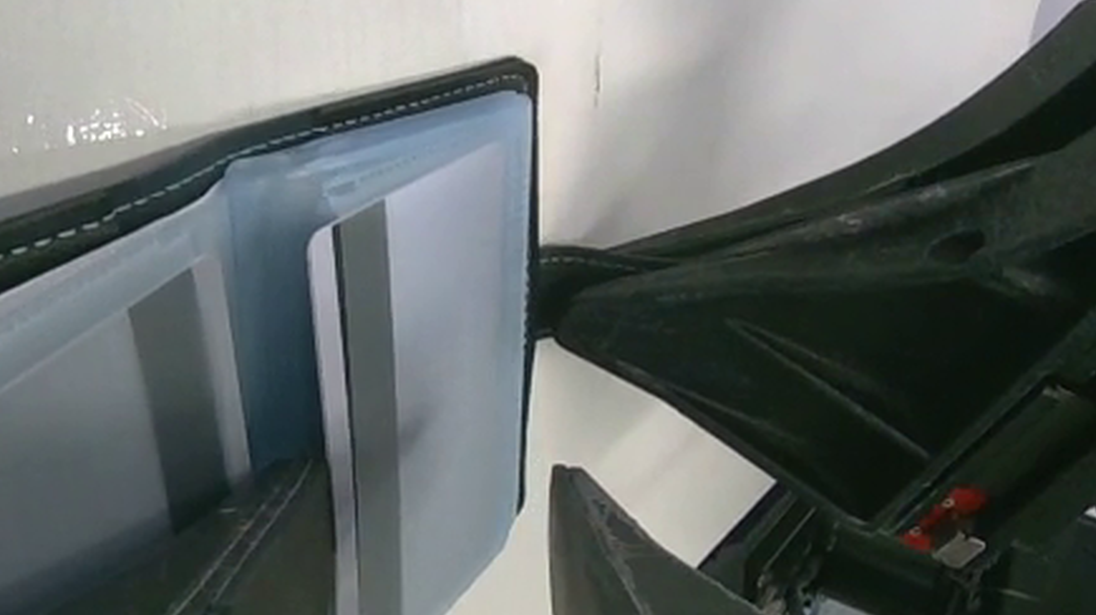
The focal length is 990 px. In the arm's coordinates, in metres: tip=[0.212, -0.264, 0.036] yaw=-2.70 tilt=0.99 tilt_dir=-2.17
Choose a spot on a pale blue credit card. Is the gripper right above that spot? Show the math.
Pale blue credit card: pixel (432, 359)
Where the gripper would land: (357, 440)
Gap right in the picture ≈ 0.020 m
Gap up in the picture ≈ 0.006 m
Picture right, in the arm's axes = (cos(yaw), sin(yaw)) = (cos(-2.70), sin(-2.70)) = (-0.904, -0.427)
Picture up, in the arm's axes = (-sin(yaw), cos(yaw)) = (0.427, -0.904)
Move = gap right × picture right + gap up × picture up = 0.020 × (-0.904, -0.427) + 0.006 × (0.427, -0.904) = (-0.016, -0.014) m
New position = tip + move = (0.212, -0.264) + (-0.016, -0.014) = (0.196, -0.278) m
Distance to move = √((-0.016)² + (-0.014)²) = 0.021 m
Lined up (within 0.02 m)? 0.021 ≥ 0.02, so no
